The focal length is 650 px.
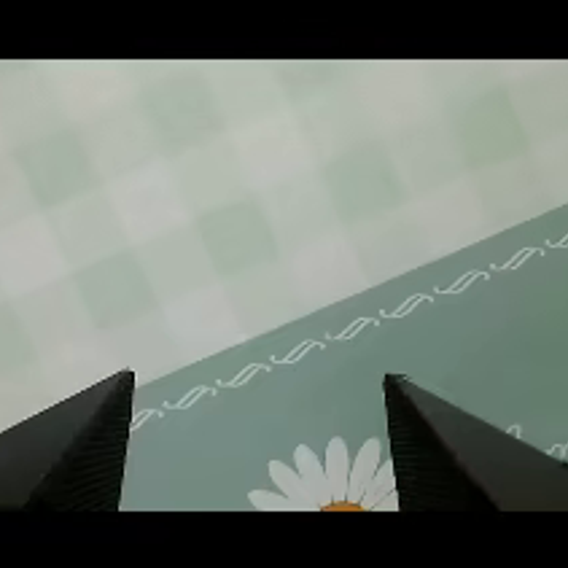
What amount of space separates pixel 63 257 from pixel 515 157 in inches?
10.54

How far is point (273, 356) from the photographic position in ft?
1.252

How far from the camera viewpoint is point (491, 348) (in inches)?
15.17

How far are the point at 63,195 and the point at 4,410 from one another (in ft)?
0.436

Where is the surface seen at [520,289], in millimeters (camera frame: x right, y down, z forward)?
(139, 3, 383)

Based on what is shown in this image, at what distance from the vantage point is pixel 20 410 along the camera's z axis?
37.9cm

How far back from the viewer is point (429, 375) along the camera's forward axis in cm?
38.5

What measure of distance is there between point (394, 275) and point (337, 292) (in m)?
0.034

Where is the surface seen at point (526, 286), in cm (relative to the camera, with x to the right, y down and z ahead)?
(14.2, 0.2, 38.3)

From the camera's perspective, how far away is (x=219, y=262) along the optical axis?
37.6 cm

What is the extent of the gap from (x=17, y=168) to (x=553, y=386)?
13.31 inches

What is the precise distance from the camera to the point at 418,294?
38.2cm

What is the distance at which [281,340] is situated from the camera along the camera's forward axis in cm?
38.1

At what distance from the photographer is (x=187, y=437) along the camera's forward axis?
1.260 ft

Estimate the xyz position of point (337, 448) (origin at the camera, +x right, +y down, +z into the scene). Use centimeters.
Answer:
(3.2, 9.9, 38.7)

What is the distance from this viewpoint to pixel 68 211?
1.215 feet

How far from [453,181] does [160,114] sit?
0.173 meters

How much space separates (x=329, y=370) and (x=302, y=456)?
55 mm
